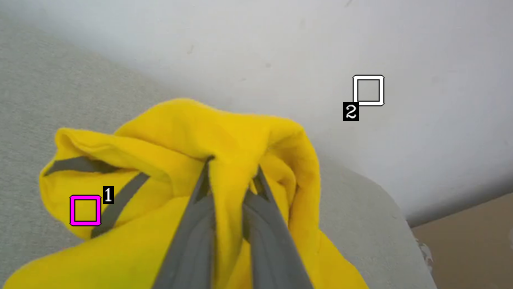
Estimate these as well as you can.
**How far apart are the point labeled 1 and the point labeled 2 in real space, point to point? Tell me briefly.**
The distance of the point labeled 1 from the point labeled 2 is about 543 millimetres.

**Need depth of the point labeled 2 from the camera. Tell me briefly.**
From the viewpoint of this photo, the point labeled 2 is 552 millimetres away.

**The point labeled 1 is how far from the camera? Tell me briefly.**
The estimated depth of the point labeled 1 from the camera is 118 millimetres.

